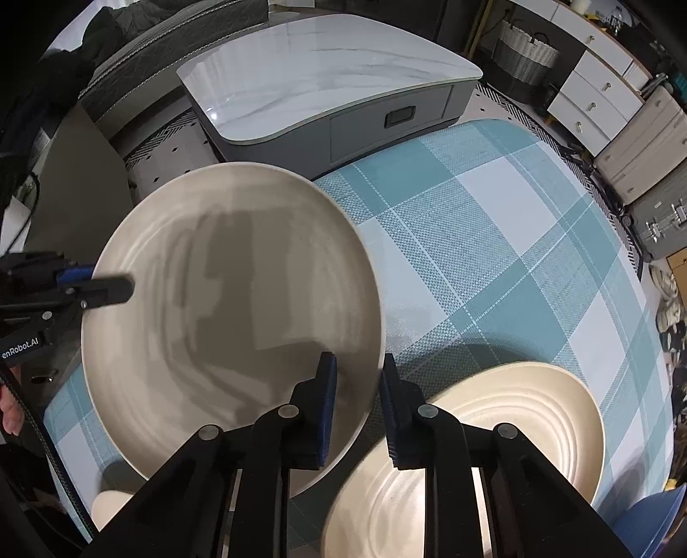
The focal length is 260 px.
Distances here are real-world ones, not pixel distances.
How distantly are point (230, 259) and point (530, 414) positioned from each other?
8.05 inches

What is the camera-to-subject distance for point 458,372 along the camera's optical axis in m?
0.139

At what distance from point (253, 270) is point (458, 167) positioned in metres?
0.167

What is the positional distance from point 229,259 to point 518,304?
185 millimetres

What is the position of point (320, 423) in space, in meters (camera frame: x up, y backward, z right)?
(-0.037, -0.070, -0.010)

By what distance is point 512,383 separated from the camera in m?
0.117

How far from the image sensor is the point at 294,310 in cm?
13.7

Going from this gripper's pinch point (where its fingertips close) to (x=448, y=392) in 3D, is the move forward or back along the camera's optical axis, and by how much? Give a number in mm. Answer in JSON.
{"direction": "back", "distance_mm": 22}

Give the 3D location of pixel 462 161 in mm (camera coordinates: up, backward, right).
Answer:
(110, -180, 86)

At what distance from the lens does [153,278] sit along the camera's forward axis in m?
0.135

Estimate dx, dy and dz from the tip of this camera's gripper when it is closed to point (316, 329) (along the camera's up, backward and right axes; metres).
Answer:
(0.020, -0.005, -0.021)

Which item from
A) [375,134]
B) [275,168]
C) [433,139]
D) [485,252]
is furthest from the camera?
[375,134]

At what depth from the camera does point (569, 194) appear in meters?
0.185

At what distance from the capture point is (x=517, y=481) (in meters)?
0.043

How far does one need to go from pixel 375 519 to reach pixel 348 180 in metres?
0.211

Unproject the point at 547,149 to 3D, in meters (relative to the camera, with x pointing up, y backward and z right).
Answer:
(0.166, -0.200, 0.213)

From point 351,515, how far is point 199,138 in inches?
44.34

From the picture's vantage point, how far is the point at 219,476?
0.050 metres

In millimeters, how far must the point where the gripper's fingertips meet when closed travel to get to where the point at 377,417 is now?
30

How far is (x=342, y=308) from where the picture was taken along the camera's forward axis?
133mm

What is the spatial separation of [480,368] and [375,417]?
0.068 m

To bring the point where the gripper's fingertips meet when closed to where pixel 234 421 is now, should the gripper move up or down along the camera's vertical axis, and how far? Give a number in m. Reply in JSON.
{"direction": "down", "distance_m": 0.029}

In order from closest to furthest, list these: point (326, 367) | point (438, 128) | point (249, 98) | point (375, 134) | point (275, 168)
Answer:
point (326, 367), point (275, 168), point (249, 98), point (375, 134), point (438, 128)

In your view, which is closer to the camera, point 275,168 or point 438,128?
point 275,168

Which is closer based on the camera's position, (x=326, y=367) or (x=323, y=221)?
(x=326, y=367)

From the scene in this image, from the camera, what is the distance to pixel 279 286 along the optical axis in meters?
0.140

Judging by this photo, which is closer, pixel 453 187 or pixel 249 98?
pixel 453 187
